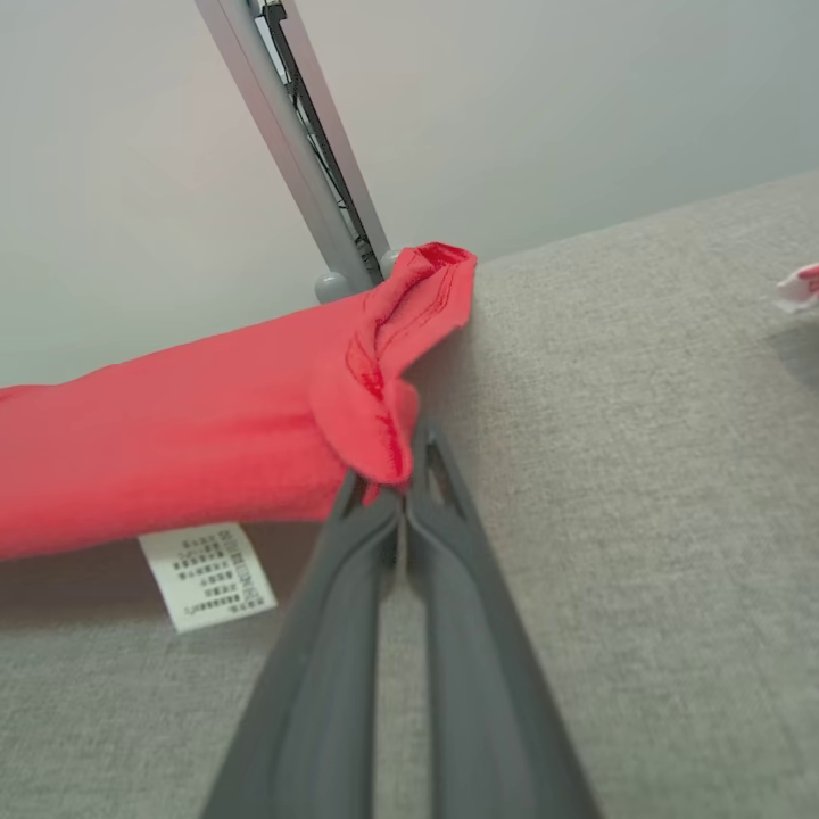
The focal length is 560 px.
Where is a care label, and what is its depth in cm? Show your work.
Pixel: (207, 575)
Opposite edges: (158, 588), (256, 556)
Size in the image = √((256 - 158)² + (588 - 556)²) = 103 px
Physical size ≈ 2.5 cm
Distance from the camera = focal length × physical size / size in the image = 560 × 2.5 / 103 = 13.6 cm
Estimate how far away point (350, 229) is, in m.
0.601
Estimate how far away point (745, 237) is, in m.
0.235
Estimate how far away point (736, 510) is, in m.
0.141
